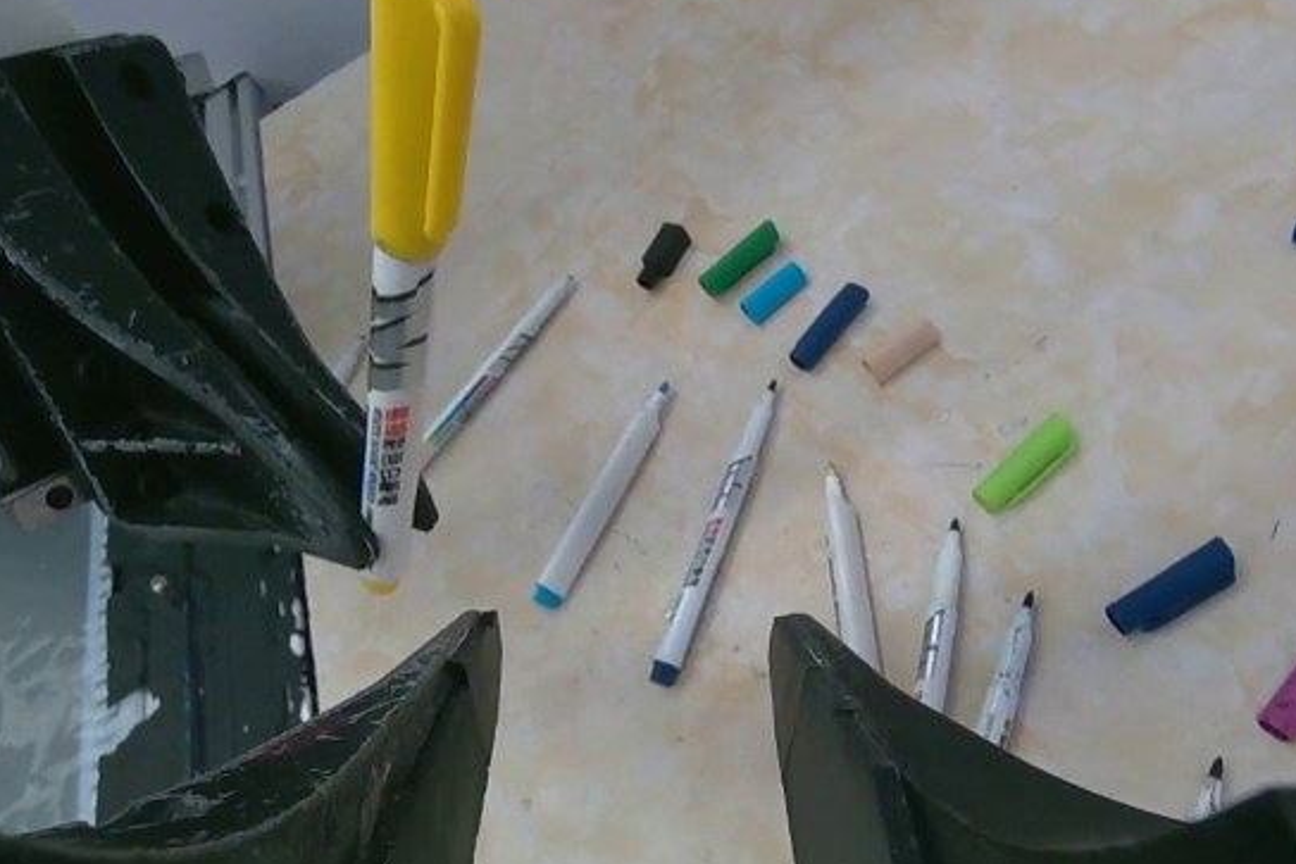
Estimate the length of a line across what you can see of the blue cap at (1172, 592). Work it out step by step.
Physical size ≈ 4.2 cm
Opposite edges: (1117, 628), (1233, 554)
Size in the image = √((1233 − 1117)² + (628 − 554)²) = 138 px
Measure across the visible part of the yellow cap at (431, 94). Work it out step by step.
Physical size ≈ 1.3 cm
Opposite edges: (372, 94), (472, 94)
Size in the image = 472 − 372 = 100 px
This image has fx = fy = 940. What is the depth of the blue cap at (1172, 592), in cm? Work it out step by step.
Distance from the camera = focal length × physical size ÷ size in the image = 940 × 4.2 ÷ 138 = 28.6 cm
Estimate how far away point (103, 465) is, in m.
0.21
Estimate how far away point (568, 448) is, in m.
0.42
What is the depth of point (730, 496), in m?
0.37
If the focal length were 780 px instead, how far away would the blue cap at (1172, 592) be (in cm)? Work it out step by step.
Distance from the camera = focal length × physical size ÷ size in the image = 780 × 4.2 ÷ 138 = 23.7 cm
